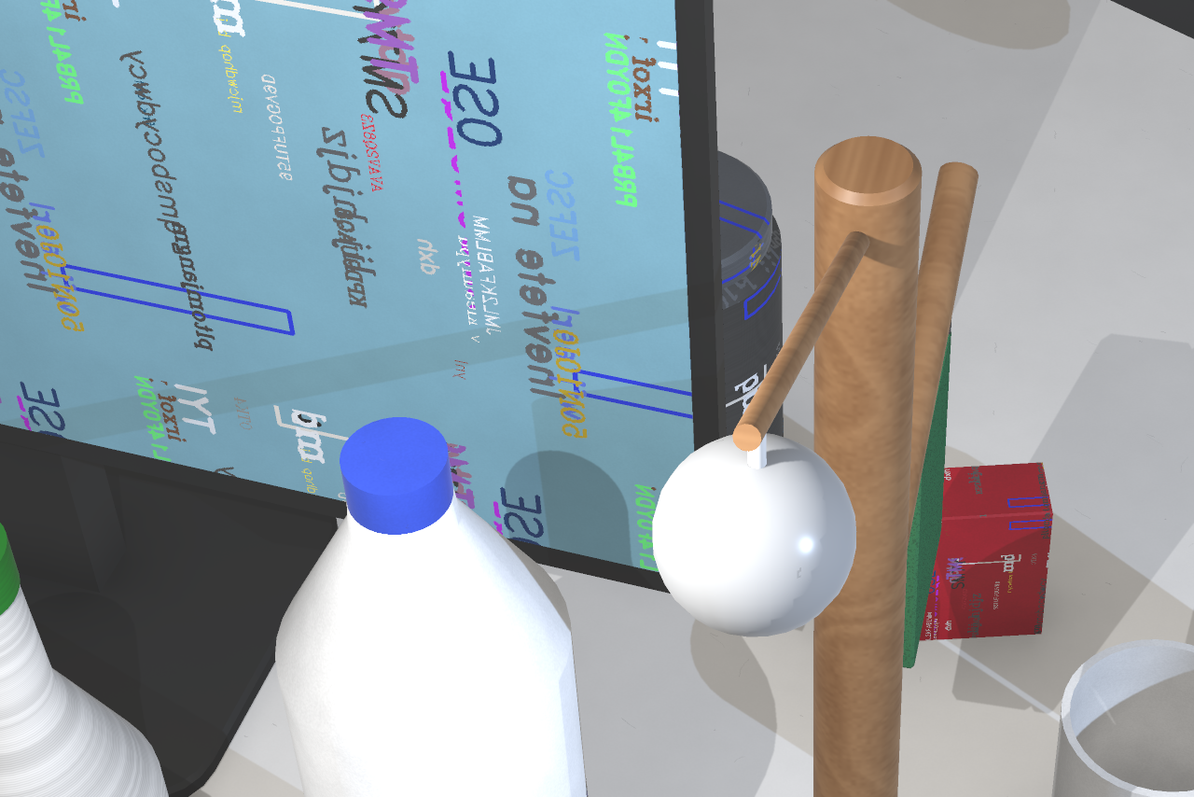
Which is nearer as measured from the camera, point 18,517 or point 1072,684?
point 1072,684

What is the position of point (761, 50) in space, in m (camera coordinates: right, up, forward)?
(0.084, 0.178, 1.354)

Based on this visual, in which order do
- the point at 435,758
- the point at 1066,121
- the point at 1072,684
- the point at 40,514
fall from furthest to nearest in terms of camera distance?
the point at 1066,121
the point at 40,514
the point at 1072,684
the point at 435,758

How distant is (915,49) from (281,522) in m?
0.436

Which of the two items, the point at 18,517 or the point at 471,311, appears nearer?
the point at 471,311

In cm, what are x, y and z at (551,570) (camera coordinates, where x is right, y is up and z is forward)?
(-1.9, -7.2, 111.0)

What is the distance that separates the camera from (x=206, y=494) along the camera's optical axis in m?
1.139

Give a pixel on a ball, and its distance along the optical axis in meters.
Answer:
(754,537), 0.496 meters

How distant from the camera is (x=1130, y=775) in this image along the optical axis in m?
0.999

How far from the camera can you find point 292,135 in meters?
0.861

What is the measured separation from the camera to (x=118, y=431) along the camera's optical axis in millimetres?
1003

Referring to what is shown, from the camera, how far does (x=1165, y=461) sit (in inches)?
44.67

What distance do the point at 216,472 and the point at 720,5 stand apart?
1.620 ft

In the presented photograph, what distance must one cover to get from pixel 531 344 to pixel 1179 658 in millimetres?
262

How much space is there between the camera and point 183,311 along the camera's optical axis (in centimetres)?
94.1

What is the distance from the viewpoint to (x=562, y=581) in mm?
1105

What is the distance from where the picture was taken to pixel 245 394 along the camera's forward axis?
3.156ft

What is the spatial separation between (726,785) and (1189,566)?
221mm
